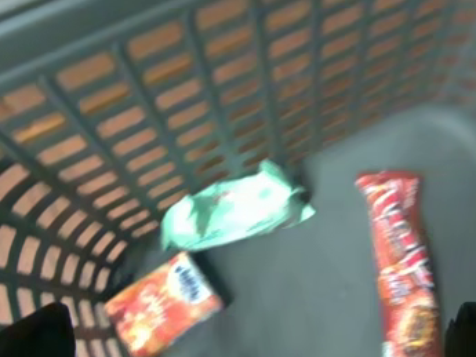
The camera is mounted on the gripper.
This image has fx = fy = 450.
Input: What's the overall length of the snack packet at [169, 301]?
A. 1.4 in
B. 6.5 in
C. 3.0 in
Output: C
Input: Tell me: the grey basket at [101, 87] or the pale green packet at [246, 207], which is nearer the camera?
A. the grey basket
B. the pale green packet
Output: A
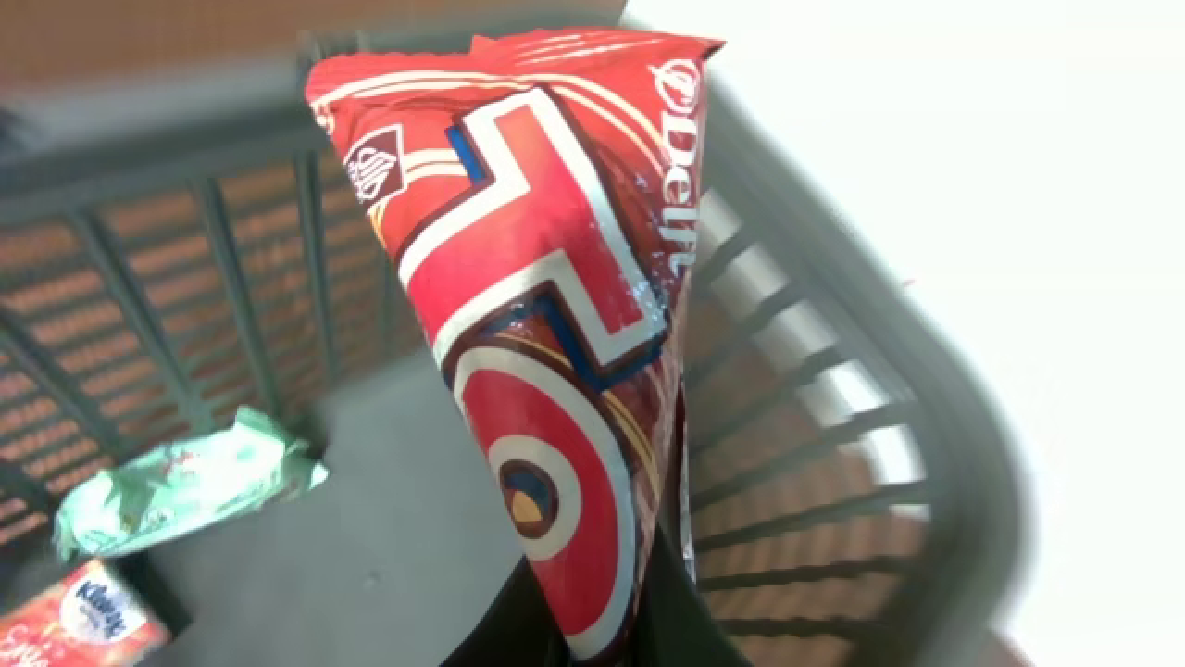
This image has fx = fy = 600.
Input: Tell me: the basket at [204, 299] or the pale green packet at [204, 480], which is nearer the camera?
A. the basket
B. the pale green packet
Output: A
